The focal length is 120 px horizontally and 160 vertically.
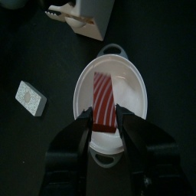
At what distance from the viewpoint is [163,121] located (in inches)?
7.44

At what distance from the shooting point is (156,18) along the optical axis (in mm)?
210

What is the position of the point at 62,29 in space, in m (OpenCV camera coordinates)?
(-0.082, -0.115, 0.271)

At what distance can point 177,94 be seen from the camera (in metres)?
0.187

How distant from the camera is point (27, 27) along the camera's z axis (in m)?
0.307

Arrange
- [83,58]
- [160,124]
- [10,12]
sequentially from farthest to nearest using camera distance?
[10,12], [83,58], [160,124]

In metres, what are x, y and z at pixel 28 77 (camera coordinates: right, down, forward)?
(-0.169, -0.035, 0.285)

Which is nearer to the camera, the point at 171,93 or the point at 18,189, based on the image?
the point at 171,93

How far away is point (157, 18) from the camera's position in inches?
8.26

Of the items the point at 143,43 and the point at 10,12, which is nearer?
the point at 143,43

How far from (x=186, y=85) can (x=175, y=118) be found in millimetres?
42

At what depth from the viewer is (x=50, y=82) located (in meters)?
0.264

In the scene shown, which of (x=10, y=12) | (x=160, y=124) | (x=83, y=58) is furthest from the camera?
(x=10, y=12)

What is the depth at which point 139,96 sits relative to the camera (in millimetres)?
186

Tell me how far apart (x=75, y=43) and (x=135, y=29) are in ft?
0.400

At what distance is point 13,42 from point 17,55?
35 mm

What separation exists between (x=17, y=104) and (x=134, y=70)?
274 mm

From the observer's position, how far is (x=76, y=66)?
24.8 cm

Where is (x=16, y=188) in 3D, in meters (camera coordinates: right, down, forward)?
(-0.178, 0.147, 0.258)

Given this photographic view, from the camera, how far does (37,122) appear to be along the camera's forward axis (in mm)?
261

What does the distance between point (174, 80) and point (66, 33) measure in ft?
0.730

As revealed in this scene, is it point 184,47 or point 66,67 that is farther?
point 66,67

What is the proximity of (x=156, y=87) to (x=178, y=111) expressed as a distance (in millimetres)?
42
